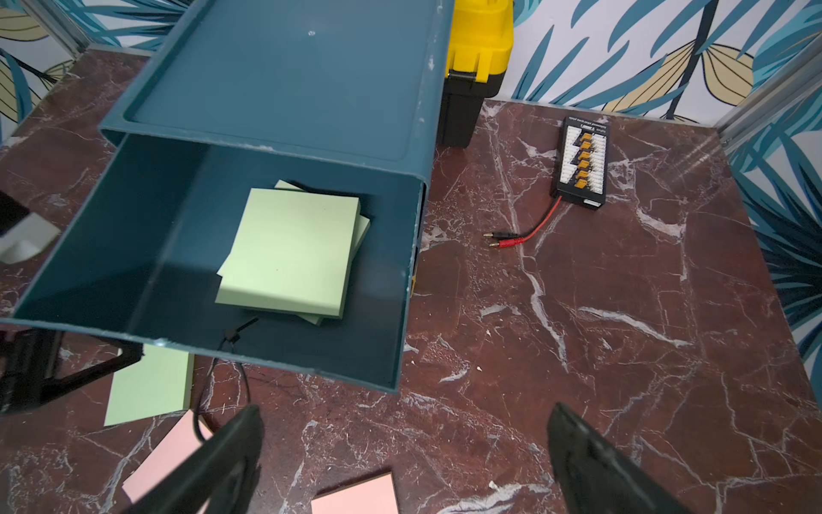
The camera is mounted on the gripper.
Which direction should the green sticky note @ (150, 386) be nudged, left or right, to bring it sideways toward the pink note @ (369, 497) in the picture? right
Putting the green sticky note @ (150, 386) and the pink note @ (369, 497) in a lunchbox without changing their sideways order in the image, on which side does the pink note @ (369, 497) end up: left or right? right
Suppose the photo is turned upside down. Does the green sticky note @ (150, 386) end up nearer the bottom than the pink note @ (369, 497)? yes
